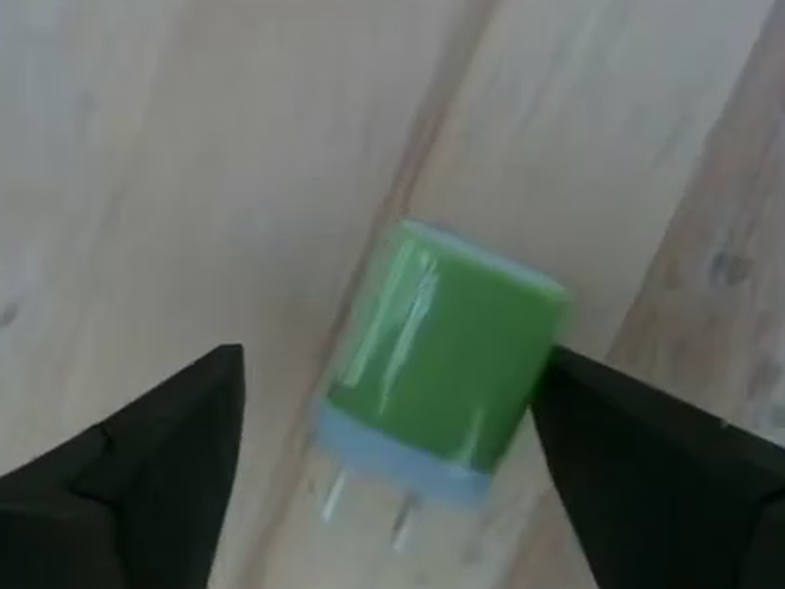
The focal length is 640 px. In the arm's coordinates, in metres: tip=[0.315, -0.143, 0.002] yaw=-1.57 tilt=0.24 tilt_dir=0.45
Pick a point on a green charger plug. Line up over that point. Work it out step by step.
Green charger plug: pixel (444, 375)
Where the gripper would land: (383, 365)
Gap right in the image ~ 0.009 m
Gap up in the image ~ 0.005 m
Image right, in the arm's axes = (cos(yaw), sin(yaw)) = (cos(-1.57), sin(-1.57)) = (0.001, -1.000)
Image up, in the arm's axes = (-sin(yaw), cos(yaw)) = (1.000, 0.001)
Move = gap right * image right + gap up * image up = 0.009 * (0.001, -1.000) + 0.005 * (1.000, 0.001) = (0.005, -0.009) m
Goal = tip + move = (0.315, -0.143) + (0.005, -0.009) = (0.320, -0.152) m
Distance to move = sqrt(0.005**2 + (-0.009)**2) = 0.010 m
Lined up before the move (within 0.02 m)? 0.010 < 0.02, so yes
